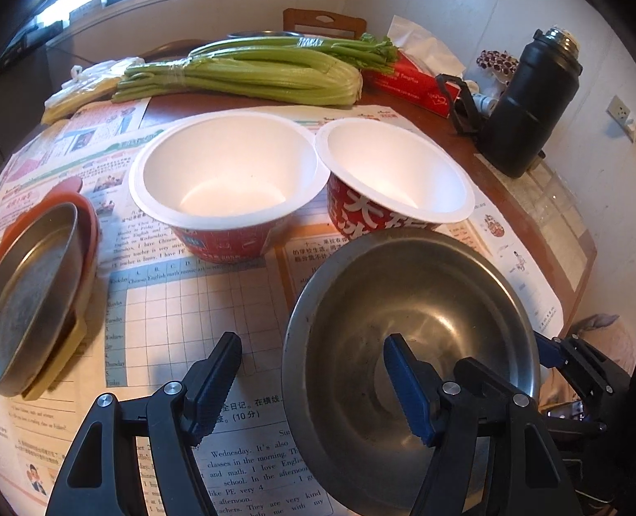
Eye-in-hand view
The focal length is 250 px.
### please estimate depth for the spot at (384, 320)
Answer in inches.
5.3 in

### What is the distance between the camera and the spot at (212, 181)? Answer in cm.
17.0 cm

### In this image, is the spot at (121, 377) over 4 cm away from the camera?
yep

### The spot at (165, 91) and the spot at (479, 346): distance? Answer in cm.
47.4 cm

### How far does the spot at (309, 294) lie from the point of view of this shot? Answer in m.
0.100 m

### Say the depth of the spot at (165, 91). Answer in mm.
274 mm

